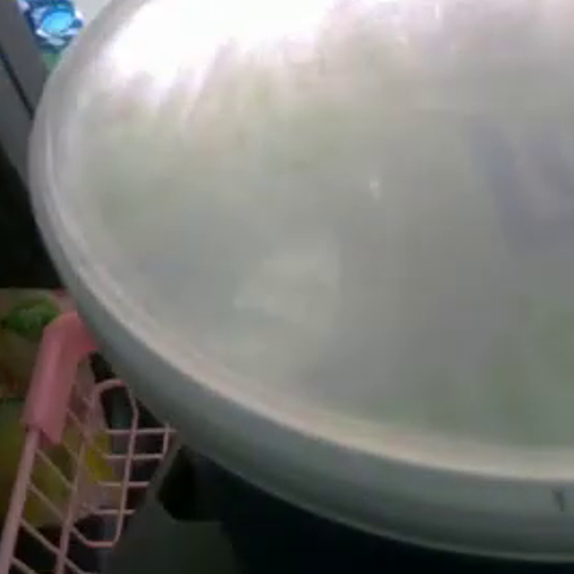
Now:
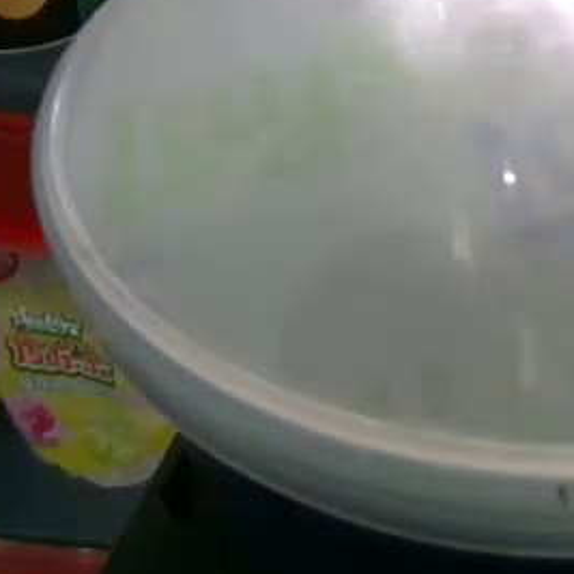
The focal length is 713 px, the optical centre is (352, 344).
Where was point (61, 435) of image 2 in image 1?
out of view
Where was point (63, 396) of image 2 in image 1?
out of view
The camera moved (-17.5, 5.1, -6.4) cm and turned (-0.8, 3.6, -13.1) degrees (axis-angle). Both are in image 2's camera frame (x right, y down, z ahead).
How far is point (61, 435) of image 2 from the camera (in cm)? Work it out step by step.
Match in image 1: out of view, so can't triangulate
Depth by eye ≈ 51.5 cm
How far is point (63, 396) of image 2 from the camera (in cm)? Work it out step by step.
Match in image 1: out of view, so can't triangulate
Depth by eye ≈ 49.0 cm
